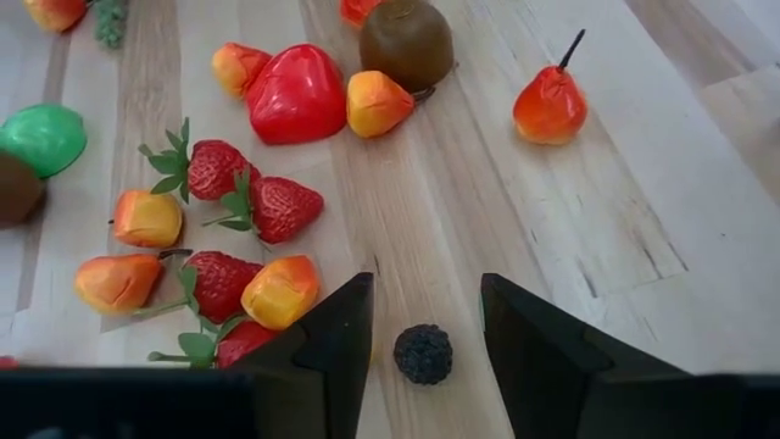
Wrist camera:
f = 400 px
From the end effector fingertips to the dark berry at pixel <424, 354> it is 48 millimeters.
